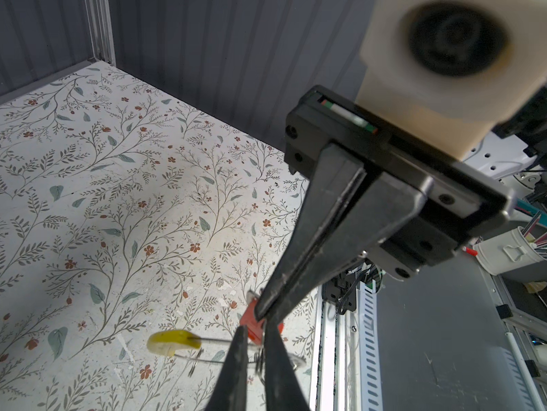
farther one between the spot at (99, 270) and the spot at (238, 98): The spot at (238, 98)
nearer to lens (the spot at (167, 139) / the spot at (64, 347)): The spot at (64, 347)
est. distance the spot at (462, 280) to the spot at (99, 270): 83.1 centimeters
distance from camera to the spot at (254, 273): 42.6 centimeters
lens-to-spot at (462, 280) distance: 65.3 centimeters
the spot at (33, 262) depth: 29.8 centimeters
